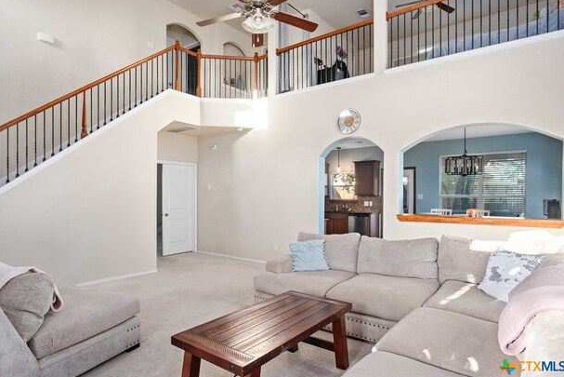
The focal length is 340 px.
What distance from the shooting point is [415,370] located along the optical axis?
66.5 inches

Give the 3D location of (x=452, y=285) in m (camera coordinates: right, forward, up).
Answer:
(1.52, 3.07, -0.86)

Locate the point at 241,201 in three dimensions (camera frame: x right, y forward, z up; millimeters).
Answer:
(-817, 6859, -259)

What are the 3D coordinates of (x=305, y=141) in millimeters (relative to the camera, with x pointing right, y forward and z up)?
(404, 5975, 826)

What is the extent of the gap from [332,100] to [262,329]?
4.30 metres

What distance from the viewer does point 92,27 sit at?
6.43 meters

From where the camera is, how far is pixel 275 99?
21.0 feet

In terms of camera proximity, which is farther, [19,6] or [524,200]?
[524,200]

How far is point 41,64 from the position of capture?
574 centimetres

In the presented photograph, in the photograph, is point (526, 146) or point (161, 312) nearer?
point (161, 312)

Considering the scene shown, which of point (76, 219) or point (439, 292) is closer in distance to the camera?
point (439, 292)

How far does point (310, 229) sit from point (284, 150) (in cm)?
150

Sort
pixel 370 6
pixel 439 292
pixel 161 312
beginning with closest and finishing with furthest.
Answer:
pixel 439 292, pixel 161 312, pixel 370 6

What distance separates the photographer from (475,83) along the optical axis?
4426 mm

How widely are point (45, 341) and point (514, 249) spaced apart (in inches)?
146

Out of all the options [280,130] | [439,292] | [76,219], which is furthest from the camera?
[280,130]

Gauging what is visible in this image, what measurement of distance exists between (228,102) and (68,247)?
356 centimetres

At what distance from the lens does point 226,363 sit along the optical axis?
1.79 m

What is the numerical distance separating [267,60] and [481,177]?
235 inches

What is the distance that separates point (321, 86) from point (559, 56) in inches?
124

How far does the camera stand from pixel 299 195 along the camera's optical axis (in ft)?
19.8

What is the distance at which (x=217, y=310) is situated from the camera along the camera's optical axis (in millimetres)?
3864

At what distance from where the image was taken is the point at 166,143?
7213 mm
